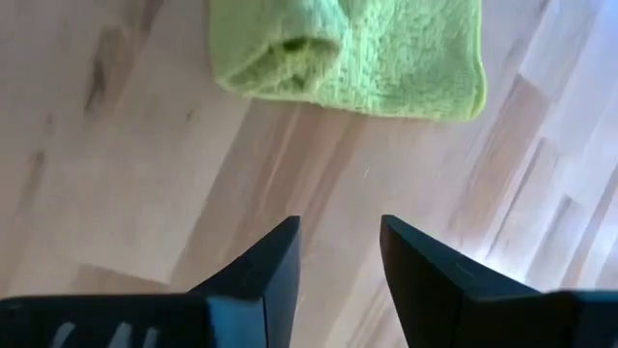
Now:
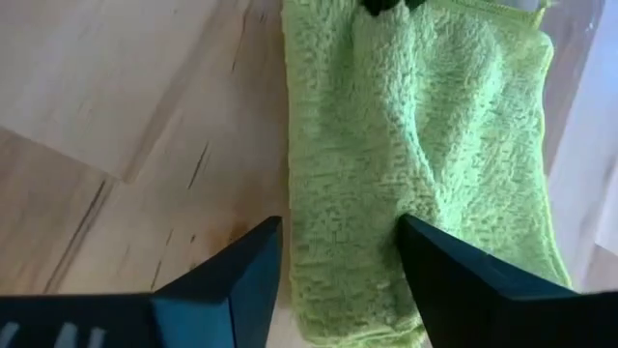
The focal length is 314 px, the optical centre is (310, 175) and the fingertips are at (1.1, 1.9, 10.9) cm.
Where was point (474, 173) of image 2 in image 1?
out of view
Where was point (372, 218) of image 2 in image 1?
out of view
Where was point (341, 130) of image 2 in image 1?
out of view
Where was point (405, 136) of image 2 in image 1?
out of view
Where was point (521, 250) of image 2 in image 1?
[448, 52]
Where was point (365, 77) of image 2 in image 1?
out of view
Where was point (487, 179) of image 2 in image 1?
out of view
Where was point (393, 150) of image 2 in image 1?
out of view
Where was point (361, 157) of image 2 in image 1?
out of view
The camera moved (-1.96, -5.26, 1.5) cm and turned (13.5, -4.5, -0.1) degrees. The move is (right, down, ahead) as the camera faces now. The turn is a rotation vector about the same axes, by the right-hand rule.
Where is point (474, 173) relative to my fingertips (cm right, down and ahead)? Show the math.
In image 1: out of view, so can't triangulate
Estimated depth ≈ 14.0 cm
Right of the camera = (x − centre x) × depth ÷ focal length = (474 − 310) × 14.0 ÷ 314 = 7.3 cm
Down from the camera = (y − centre y) × depth ÷ focal length = (173 − 175) × 14.0 ÷ 314 = -0.1 cm
From the fingertips = (right, down, depth) − fingertips = (7.3, -0.1, 14.0) − (1.1, 1.9, 10.9) = (6.2, -2.0, 3.1) cm
Between the fingers? no
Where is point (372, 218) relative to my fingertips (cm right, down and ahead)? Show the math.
In image 1: out of view, so can't triangulate
Estimated depth ≈ 10.7 cm
Right of the camera = (x − centre x) × depth ÷ focal length = (372 − 310) × 10.7 ÷ 314 = 2.1 cm
Down from the camera = (y − centre y) × depth ÷ focal length = (218 − 175) × 10.7 ÷ 314 = 1.5 cm
From the fingertips = (right, down, depth) − fingertips = (2.1, 1.5, 10.7) − (1.1, 1.9, 10.9) = (1.0, -0.4, -0.2) cm
Between the fingers? yes
